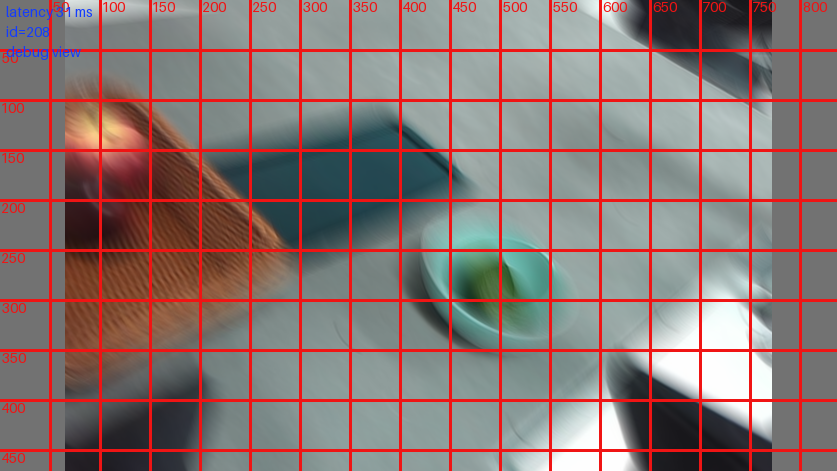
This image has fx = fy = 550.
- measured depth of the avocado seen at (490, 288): 0.475 m
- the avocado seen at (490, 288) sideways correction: 0.064 m to the right
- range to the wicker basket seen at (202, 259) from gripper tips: 0.398 m
